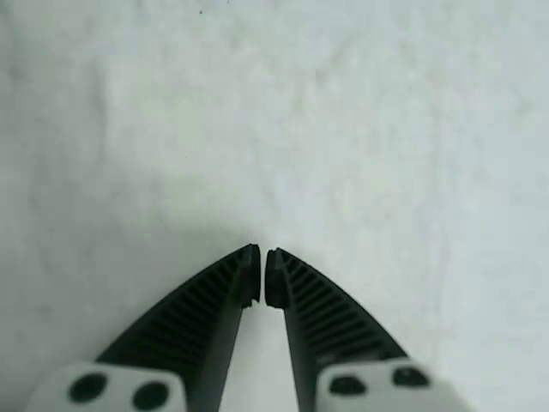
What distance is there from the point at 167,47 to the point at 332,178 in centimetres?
7.5

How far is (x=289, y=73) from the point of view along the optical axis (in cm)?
14.4

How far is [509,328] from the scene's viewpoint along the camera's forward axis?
0.482ft

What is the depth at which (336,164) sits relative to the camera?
0.143 metres

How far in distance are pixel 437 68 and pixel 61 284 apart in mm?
157

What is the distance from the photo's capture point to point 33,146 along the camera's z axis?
13.1 cm

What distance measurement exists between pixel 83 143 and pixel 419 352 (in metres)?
0.139

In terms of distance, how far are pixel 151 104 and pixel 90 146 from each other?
25 millimetres

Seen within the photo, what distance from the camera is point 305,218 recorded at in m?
0.140

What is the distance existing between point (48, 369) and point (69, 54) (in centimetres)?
10.6

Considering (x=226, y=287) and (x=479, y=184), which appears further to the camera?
(x=479, y=184)

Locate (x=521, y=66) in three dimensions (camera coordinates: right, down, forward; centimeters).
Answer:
(9.6, -5.6, 15.6)

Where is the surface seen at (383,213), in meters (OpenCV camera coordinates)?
(0.038, 0.003, 0.145)

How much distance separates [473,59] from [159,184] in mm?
129

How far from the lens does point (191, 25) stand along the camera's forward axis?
5.45 inches

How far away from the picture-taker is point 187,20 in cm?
13.8

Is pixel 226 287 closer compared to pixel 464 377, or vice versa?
pixel 226 287

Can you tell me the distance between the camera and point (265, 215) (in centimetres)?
13.7

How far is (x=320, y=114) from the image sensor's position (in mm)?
143

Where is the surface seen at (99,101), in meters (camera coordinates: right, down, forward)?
(-0.062, -0.036, 0.132)
